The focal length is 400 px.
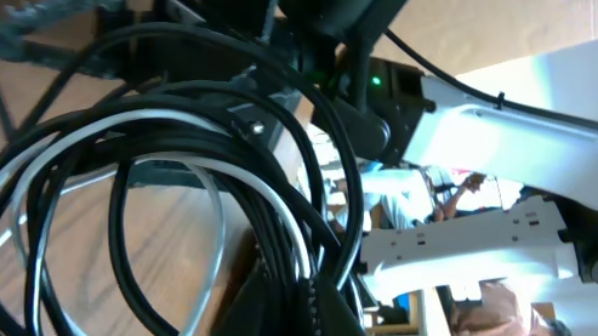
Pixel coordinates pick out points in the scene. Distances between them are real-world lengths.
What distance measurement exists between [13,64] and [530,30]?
86.8 centimetres

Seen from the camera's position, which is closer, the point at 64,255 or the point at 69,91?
the point at 64,255

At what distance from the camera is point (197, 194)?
468 millimetres

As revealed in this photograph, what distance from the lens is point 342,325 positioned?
0.225 ft

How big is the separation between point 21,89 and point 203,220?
236mm

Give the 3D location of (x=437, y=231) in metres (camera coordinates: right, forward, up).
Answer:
(0.139, 0.403, -0.064)

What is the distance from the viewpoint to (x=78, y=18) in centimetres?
35.5

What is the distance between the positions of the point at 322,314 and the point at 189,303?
0.381 metres

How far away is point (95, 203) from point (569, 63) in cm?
298.3

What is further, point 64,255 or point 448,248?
point 448,248

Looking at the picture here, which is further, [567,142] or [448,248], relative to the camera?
[448,248]

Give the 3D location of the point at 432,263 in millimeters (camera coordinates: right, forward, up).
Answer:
(129, 388, -93)

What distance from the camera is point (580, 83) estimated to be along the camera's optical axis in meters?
2.562

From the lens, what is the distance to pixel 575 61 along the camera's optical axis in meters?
2.506

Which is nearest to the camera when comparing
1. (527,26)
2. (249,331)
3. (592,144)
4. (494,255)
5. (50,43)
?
(249,331)

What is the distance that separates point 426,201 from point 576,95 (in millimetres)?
1441

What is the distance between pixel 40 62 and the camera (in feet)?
0.683

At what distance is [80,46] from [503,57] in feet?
2.641

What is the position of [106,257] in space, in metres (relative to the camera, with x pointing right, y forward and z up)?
(-0.164, 0.332, -0.076)

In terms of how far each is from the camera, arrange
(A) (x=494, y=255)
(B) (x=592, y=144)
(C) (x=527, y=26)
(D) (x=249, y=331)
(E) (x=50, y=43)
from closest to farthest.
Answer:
(D) (x=249, y=331)
(B) (x=592, y=144)
(E) (x=50, y=43)
(A) (x=494, y=255)
(C) (x=527, y=26)

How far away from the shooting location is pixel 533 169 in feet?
0.998

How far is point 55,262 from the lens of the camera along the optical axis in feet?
0.952

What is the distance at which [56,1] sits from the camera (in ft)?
0.651
